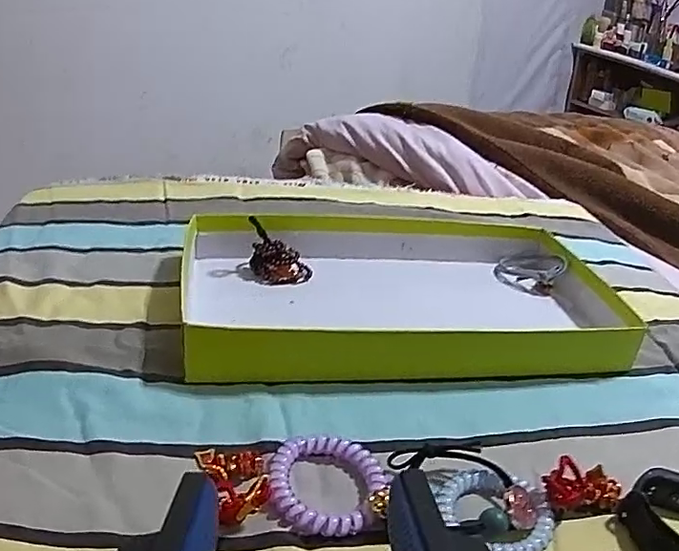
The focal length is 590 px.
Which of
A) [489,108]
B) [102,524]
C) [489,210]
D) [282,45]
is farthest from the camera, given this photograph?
[489,108]

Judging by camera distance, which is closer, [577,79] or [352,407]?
[352,407]

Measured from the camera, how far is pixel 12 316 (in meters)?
0.316

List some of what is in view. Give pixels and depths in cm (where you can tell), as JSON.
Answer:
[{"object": "purple coil tie", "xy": [321, 446]}, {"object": "green tray", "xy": [405, 349], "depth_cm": 29.9}, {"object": "light-blue coil tie", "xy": [519, 544]}, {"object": "black band", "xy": [672, 497]}, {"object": "silver bangle", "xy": [534, 272]}]

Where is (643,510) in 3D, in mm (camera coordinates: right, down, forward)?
(138, 101, 223)

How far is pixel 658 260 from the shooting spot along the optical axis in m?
0.691

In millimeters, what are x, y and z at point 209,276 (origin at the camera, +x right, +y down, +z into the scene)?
(-87, 0, 389)

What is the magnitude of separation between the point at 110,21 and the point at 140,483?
1.258m

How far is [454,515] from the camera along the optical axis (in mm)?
232

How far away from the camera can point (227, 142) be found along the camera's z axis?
60.04 inches

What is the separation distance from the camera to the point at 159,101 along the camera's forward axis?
1358mm

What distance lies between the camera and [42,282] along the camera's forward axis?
14.03 inches

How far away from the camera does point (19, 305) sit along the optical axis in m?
0.329

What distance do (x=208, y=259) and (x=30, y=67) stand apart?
102.6cm

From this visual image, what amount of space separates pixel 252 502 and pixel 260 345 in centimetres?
8.4

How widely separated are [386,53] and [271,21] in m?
0.425

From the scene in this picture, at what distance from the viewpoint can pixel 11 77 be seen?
110.0cm

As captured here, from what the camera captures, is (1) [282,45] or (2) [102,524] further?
(1) [282,45]
